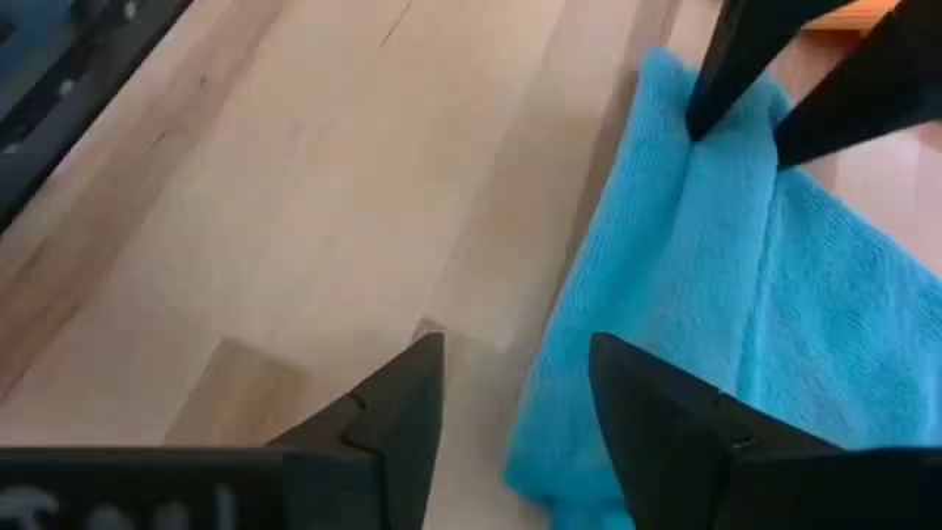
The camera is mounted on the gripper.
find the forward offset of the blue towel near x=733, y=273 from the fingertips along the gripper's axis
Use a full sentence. Depth-wise, along the approach, the blue towel near x=733, y=273 lies in front of the fingers by 0.04 metres.
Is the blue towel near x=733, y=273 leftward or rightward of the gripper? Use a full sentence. To center on the blue towel near x=733, y=273, the arm must translate right.
